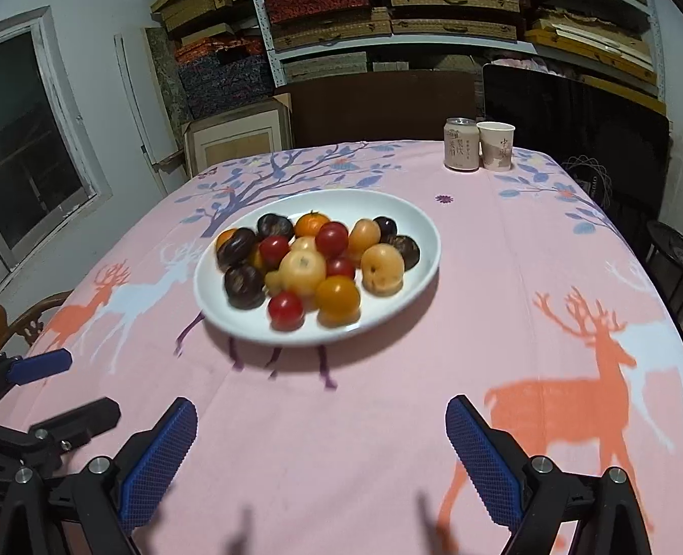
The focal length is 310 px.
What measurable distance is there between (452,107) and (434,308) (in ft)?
4.02

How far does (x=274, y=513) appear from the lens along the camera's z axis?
0.15 m

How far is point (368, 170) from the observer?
55.0cm

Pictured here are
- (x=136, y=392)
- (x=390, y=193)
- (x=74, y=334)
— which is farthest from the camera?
(x=390, y=193)

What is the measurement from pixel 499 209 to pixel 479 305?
0.20m

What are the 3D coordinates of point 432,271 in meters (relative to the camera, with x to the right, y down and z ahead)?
(0.077, -0.006, 0.258)

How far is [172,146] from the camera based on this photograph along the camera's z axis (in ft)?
4.84

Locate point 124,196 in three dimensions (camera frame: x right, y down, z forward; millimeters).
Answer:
(-1057, -439, 1243)

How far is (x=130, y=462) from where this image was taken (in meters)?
0.06

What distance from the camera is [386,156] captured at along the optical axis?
0.60 meters

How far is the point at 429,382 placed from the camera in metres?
0.22

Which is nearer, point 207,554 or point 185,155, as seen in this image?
point 207,554

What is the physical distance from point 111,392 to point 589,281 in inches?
20.36

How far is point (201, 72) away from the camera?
1.34m

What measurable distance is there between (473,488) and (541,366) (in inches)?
4.53

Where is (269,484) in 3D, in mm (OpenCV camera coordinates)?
(-46, 136, 169)

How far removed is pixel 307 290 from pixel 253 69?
5.121ft

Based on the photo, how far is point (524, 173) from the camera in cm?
48.4

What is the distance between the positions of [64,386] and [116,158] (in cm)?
139.4

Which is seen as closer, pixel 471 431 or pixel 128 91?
pixel 471 431

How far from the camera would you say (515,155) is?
55.3cm

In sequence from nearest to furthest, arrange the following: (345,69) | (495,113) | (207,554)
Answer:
(207,554), (495,113), (345,69)

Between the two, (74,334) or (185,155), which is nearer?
(74,334)
